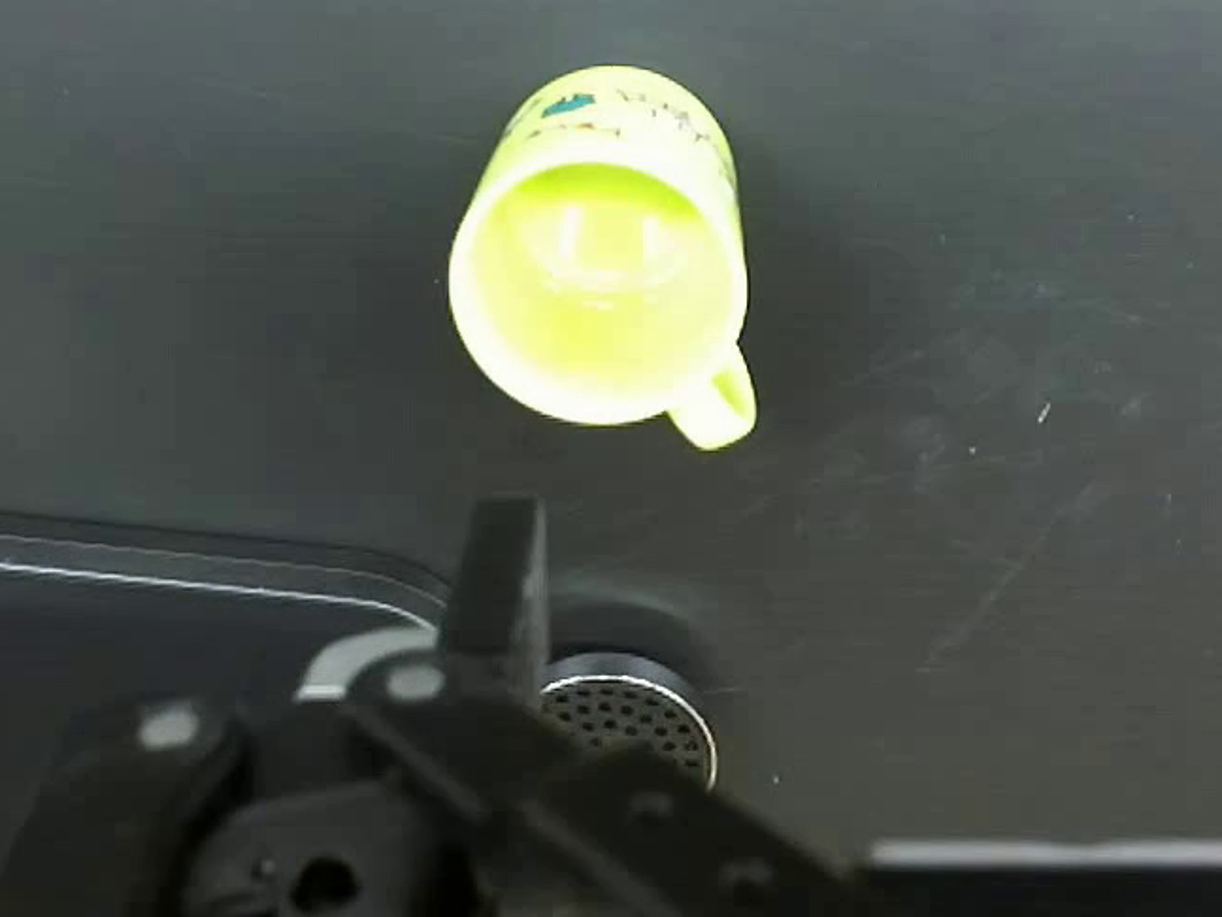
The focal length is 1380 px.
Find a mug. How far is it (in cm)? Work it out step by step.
Location: (600, 283)
Edges: (585, 69), (605, 425)
Size in pixels = sqrt((605 - 585)^2 + (425 - 69)^2) = 357 px
Physical size: about 11.6 cm
Distance = focal length * physical size / size in pixels = 1380 * 11.6 / 357 = 44.8 cm
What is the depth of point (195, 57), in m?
0.465
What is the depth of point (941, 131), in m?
0.472
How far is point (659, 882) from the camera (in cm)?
8.5
